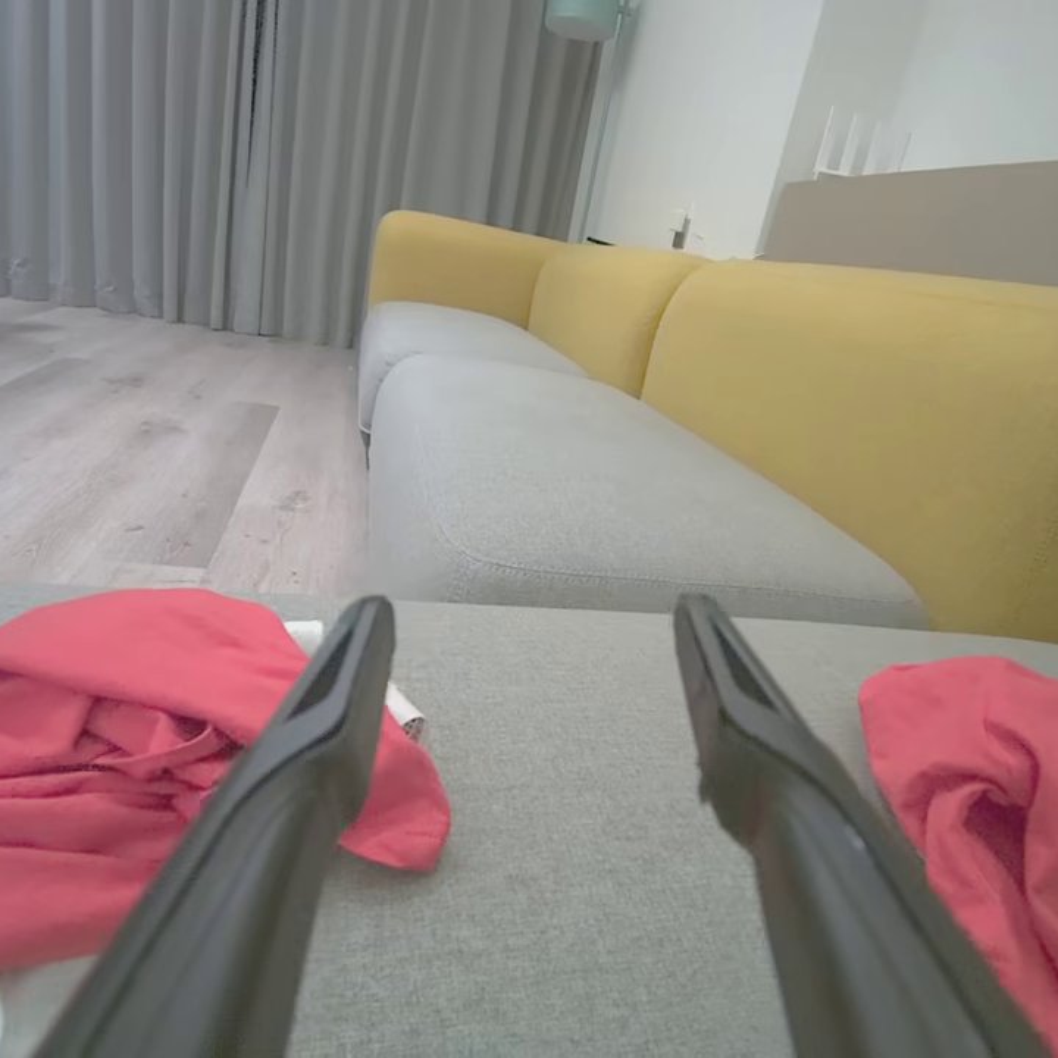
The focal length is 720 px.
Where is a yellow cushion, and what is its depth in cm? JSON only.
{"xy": [1029, 431], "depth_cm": 73.2}
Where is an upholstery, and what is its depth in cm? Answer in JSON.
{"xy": [551, 501], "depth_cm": 73.0}
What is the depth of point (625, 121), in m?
2.896
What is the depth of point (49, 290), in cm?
317.2
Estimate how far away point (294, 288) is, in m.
3.414
